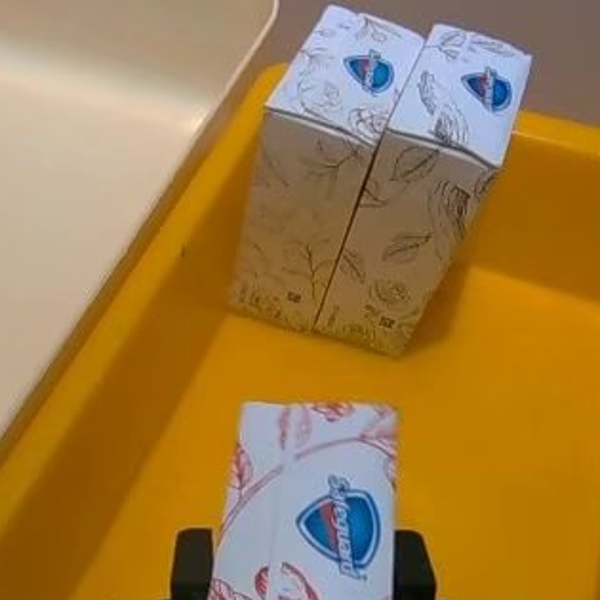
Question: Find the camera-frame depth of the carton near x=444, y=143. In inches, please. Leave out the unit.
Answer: 8.4

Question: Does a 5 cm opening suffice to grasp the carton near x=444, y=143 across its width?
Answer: Yes

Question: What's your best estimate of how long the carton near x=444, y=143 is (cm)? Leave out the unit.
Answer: 11.2

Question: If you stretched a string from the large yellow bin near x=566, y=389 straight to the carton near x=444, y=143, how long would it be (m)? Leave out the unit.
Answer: 0.123

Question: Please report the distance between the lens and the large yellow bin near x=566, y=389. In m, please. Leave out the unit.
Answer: 0.291

